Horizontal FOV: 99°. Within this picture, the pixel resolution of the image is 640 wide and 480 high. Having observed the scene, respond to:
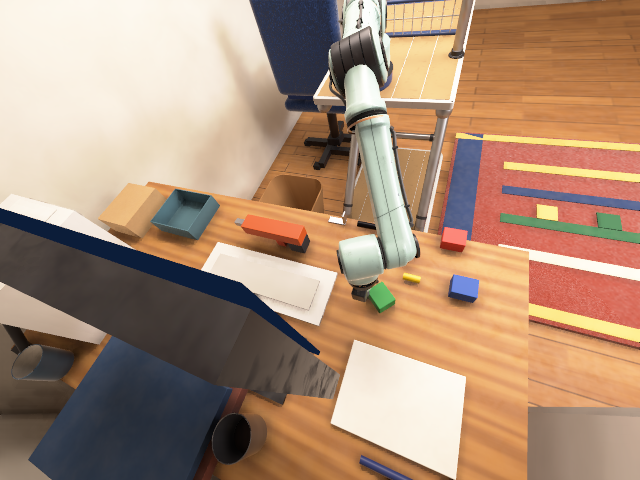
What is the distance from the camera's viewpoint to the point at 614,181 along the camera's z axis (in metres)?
1.593

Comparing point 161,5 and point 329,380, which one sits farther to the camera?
point 161,5

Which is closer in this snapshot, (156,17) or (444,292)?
(444,292)

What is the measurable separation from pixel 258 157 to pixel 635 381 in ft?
7.845

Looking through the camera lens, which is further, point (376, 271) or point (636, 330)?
point (636, 330)

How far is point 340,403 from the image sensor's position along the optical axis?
62.5 cm

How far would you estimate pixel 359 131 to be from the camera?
48.0 cm

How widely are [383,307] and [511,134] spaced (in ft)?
6.550

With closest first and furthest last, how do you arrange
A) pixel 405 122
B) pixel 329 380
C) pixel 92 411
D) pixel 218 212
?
pixel 329 380 → pixel 92 411 → pixel 218 212 → pixel 405 122

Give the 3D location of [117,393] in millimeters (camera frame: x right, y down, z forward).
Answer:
(-504, 382, 675)

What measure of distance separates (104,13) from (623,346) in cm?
255.9

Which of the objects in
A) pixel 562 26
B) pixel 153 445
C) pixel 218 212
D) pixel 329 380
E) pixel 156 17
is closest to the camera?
pixel 329 380

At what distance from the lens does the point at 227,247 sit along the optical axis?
3.021 feet

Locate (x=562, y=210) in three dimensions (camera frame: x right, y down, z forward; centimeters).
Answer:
(139.7, -17.0, 156.3)

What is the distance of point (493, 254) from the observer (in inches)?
29.30

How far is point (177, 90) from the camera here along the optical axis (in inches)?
53.78

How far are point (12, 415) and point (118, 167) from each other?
1.020 metres

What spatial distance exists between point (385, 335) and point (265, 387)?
1.825ft

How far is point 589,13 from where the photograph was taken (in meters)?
2.526

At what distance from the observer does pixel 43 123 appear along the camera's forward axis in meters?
0.934

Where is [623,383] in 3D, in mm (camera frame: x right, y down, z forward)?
(1287, 608, 1150)

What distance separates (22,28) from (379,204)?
1245mm

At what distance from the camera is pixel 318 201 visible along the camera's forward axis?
161.3 cm
